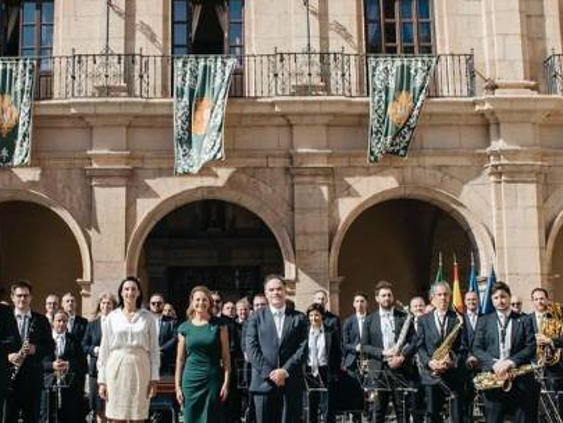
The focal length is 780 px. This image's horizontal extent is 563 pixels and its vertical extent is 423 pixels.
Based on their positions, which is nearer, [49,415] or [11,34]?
[49,415]

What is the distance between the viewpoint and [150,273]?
1910 cm

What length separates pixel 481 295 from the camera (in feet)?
48.7

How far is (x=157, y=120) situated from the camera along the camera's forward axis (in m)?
14.9

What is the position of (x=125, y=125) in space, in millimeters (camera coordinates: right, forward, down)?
(-2992, 14760, -1637)

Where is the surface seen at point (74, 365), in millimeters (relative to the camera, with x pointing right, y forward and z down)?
(-2699, 9895, 2002)

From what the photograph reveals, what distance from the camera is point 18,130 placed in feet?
47.3

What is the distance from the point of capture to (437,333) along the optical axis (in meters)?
9.30

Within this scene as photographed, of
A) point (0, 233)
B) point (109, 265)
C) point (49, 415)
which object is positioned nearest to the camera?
point (49, 415)

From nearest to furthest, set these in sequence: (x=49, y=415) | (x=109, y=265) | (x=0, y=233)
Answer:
1. (x=49, y=415)
2. (x=109, y=265)
3. (x=0, y=233)

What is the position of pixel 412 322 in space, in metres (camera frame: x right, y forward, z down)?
(1.63, 9.86, 1.39)

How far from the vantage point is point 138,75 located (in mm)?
15060

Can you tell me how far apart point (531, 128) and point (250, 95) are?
5.43m

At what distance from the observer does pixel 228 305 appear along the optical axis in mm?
12875

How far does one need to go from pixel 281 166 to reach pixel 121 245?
11.2 feet

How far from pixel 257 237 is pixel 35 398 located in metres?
10.9

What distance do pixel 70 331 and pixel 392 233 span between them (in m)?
11.0

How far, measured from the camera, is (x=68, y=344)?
10005 millimetres

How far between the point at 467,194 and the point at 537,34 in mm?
3596

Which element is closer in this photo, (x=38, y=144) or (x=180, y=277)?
(x=38, y=144)

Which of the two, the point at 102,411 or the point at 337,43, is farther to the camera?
the point at 337,43

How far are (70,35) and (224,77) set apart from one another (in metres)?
3.30

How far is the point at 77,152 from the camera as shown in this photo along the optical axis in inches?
582
